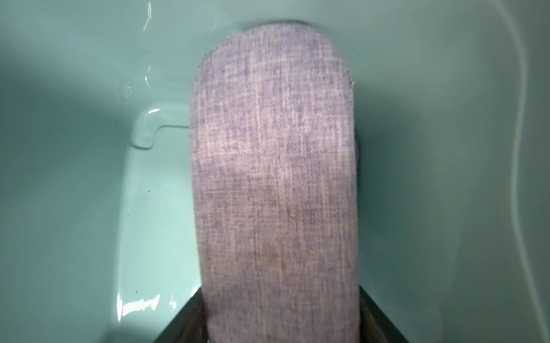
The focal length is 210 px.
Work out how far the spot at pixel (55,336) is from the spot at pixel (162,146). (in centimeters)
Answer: 14.8 cm
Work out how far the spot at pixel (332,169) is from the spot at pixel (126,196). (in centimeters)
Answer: 20.3 cm
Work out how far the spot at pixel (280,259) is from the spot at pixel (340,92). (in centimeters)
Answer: 5.3 cm
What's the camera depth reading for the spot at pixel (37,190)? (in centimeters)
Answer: 12.4 cm
